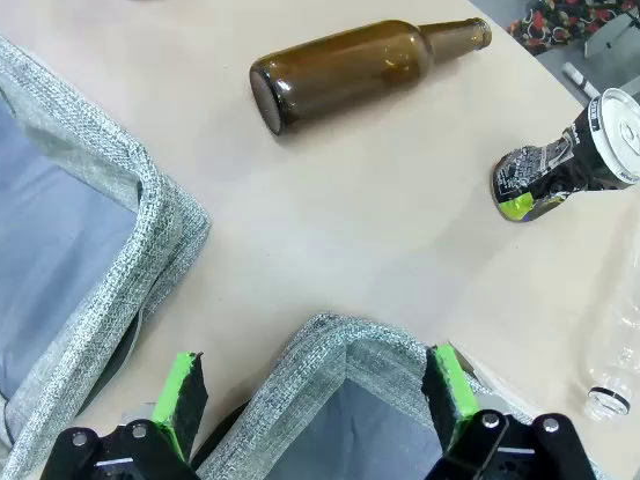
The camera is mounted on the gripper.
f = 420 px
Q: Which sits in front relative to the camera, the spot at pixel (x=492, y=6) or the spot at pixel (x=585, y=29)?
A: spot at pixel (x=585, y=29)
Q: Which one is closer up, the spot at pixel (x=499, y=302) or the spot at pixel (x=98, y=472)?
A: spot at pixel (x=98, y=472)
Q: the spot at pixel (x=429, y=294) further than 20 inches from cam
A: No
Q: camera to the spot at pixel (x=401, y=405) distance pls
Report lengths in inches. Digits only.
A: 10.2
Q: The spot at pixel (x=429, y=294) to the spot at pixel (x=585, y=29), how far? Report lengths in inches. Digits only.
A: 42.8
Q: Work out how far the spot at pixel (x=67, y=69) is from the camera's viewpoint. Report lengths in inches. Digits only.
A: 10.2
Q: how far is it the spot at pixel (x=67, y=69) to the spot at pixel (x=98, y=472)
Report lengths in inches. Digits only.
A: 11.5
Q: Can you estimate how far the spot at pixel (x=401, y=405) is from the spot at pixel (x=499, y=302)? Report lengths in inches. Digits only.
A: 4.2
